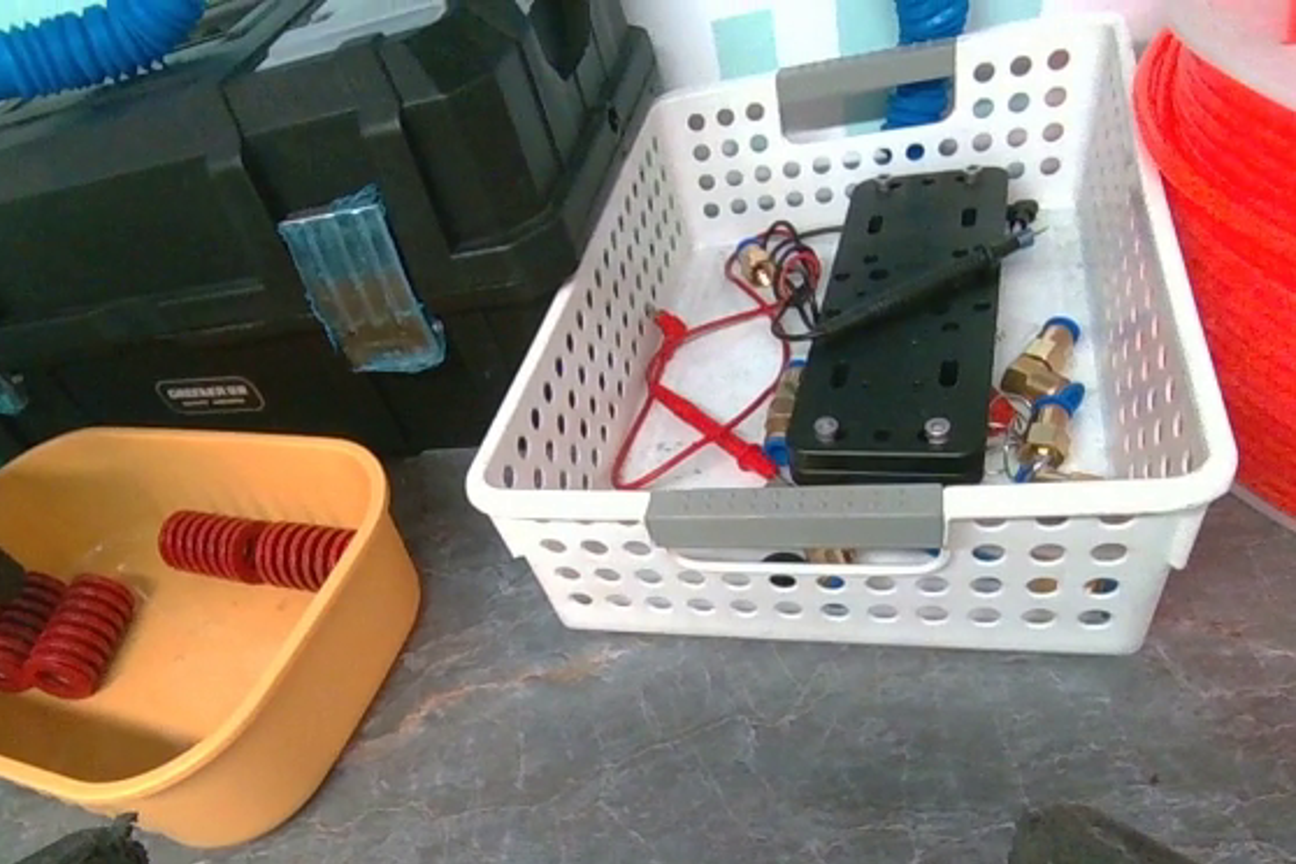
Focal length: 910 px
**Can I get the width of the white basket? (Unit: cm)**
20.9 cm

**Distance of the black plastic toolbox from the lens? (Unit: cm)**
37.2 cm

